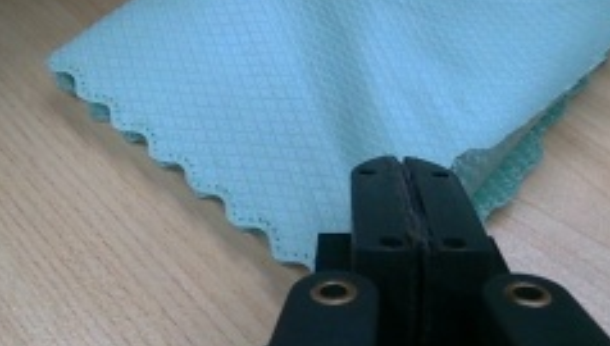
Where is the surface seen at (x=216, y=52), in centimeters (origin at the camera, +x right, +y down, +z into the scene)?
(-2.0, -2.8, 13.1)

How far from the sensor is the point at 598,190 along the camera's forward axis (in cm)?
12.3

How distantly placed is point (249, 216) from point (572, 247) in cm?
6.9

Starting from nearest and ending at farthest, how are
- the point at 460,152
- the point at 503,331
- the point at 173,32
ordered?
1. the point at 503,331
2. the point at 460,152
3. the point at 173,32

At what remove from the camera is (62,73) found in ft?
0.46

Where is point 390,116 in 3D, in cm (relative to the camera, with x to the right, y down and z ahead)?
(1.9, -1.2, 12.1)

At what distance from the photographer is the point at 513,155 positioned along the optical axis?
121 mm

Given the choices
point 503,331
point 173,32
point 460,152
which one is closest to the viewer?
point 503,331

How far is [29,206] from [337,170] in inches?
3.13

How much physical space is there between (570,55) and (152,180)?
4.48 inches

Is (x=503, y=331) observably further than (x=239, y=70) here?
No

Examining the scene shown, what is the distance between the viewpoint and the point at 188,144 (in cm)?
11.9

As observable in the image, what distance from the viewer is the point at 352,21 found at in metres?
0.14

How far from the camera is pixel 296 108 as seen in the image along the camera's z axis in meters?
0.12

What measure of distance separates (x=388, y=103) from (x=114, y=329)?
0.08 meters

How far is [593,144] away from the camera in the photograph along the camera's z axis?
130mm

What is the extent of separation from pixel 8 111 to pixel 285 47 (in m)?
0.08

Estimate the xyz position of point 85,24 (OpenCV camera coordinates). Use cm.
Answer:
(-6.7, -4.6, 17.9)

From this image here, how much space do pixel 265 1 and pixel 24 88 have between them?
7.6cm

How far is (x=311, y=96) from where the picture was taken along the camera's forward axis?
0.397 feet

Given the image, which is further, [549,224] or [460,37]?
[460,37]

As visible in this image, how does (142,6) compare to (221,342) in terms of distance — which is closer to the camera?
(221,342)

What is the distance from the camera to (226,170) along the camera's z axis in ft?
0.38
